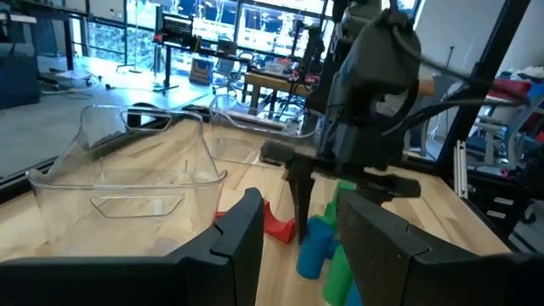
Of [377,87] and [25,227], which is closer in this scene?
[377,87]

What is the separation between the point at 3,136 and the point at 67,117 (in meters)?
0.563

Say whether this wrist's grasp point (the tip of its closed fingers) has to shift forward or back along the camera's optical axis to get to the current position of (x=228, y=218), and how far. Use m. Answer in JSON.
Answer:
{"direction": "back", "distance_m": 0.032}

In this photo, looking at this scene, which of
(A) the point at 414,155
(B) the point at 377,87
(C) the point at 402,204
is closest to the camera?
(B) the point at 377,87

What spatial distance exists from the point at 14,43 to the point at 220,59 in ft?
6.920

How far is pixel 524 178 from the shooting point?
75.4 centimetres

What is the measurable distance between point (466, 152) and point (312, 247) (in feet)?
2.158

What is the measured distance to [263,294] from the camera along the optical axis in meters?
0.271

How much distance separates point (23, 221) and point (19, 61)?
361.5 centimetres

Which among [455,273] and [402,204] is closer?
[455,273]

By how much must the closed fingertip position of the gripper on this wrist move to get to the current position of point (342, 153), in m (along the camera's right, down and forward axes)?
(0.053, -0.021, 0.150)

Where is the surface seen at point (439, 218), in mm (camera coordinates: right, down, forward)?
(276, 106, 460)

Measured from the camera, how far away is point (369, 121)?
250 mm

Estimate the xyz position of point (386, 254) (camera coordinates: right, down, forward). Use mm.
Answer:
(28, 25, 68)

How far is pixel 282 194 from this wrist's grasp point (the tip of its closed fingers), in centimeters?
34.1

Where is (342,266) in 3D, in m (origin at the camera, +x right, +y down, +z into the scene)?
(0.065, 0.107, 0.265)

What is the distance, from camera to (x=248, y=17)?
10.652 feet

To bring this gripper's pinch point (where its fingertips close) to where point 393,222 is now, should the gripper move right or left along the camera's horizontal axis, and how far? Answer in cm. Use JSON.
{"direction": "right", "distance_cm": 2.2}

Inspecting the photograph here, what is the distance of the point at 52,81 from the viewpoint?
332.7 cm

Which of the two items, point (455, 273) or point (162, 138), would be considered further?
point (162, 138)

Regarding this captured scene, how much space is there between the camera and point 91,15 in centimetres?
374.7

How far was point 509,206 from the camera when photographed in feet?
2.531

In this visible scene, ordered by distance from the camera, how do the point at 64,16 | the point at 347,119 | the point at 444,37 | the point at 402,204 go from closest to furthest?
the point at 347,119 < the point at 402,204 < the point at 444,37 < the point at 64,16

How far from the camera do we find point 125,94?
3411 millimetres

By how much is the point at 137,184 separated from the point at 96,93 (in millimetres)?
3635

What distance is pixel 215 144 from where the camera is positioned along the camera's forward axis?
1.893 ft

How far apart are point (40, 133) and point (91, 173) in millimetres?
2482
